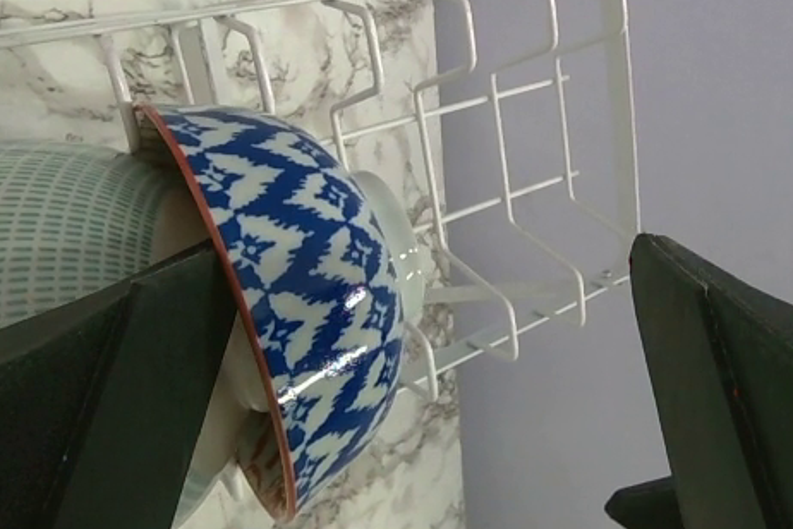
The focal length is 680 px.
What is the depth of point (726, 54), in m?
0.617
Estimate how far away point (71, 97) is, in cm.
26.5
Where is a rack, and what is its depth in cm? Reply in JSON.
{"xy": [203, 60], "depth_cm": 34.0}
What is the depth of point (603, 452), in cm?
68.3
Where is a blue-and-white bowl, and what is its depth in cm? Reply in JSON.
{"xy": [294, 229], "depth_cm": 14.9}
